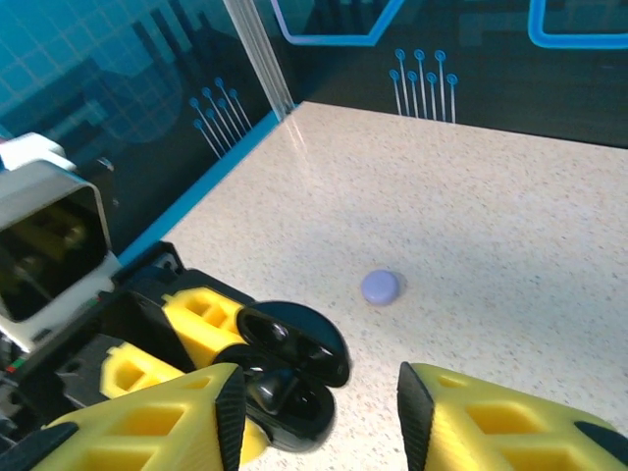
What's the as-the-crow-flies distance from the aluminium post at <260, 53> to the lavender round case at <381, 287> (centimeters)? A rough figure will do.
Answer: 62 cm
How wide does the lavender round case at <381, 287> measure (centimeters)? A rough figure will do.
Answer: 5 cm
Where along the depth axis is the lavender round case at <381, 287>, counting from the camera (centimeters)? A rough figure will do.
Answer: 50 cm
